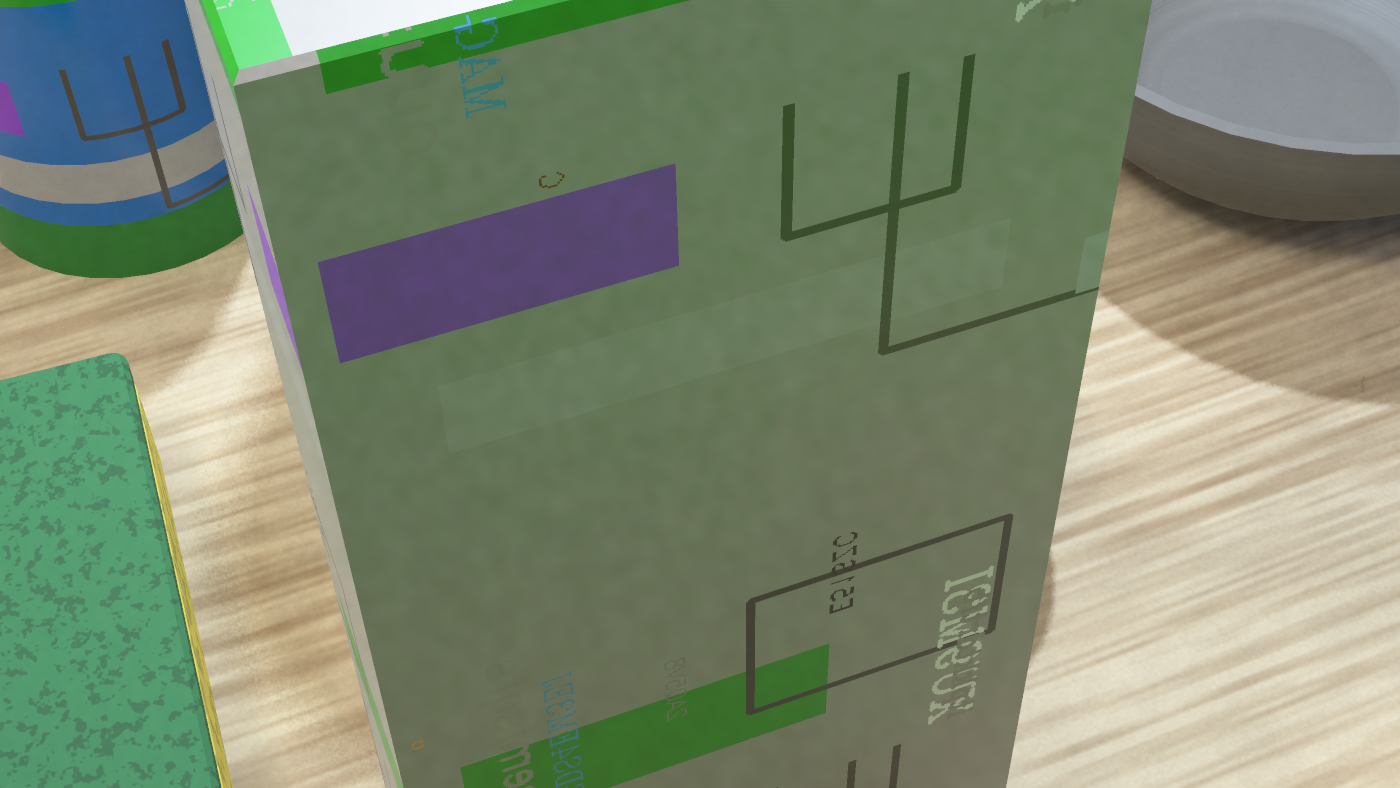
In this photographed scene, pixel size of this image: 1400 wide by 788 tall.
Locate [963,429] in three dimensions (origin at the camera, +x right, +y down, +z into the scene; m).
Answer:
(0.030, 0.004, 0.241)

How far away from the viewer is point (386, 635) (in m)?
0.229

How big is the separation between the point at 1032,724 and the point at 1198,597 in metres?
0.041

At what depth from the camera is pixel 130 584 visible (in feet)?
1.114

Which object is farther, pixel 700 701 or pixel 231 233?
pixel 231 233

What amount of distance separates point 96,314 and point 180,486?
0.164 ft

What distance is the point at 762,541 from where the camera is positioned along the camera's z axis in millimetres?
243

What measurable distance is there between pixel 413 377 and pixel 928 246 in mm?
54

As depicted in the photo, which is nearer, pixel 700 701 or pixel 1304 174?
pixel 700 701

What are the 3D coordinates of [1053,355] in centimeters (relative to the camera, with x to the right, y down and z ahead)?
(4.0, -0.4, 23.7)

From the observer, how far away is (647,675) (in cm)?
25.4

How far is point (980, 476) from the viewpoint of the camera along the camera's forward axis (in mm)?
250

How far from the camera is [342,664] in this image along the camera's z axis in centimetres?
36.5

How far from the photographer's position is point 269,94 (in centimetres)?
17.0

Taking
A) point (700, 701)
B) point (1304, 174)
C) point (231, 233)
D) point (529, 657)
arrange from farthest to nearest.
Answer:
point (231, 233) → point (1304, 174) → point (700, 701) → point (529, 657)

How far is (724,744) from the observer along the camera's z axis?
0.896 feet

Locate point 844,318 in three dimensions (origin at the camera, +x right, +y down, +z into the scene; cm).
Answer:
(1.5, -0.8, 21.8)

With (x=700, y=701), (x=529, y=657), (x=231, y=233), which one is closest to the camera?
(x=529, y=657)

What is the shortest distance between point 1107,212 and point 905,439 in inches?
1.39

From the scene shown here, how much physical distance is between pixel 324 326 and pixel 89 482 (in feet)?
0.581

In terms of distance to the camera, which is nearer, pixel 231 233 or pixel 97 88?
pixel 97 88

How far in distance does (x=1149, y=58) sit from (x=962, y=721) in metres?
0.213

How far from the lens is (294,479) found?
39.2 cm
